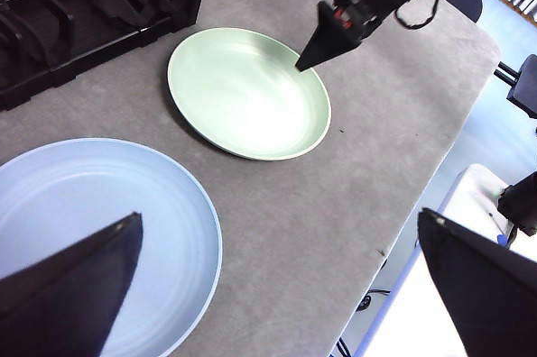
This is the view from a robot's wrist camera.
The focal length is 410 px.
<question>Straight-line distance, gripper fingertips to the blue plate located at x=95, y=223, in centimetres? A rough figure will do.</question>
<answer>around 27 cm</answer>
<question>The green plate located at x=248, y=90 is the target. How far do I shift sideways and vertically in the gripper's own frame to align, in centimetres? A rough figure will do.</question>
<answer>4 cm left, 5 cm down</answer>
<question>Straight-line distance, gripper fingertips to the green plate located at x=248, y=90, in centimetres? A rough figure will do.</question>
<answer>around 38 cm</answer>
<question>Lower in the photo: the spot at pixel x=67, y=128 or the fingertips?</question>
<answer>the fingertips</answer>
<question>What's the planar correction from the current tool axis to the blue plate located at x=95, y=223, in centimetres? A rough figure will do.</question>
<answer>16 cm left, 11 cm down</answer>
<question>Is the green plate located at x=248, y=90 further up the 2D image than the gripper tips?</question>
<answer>yes</answer>
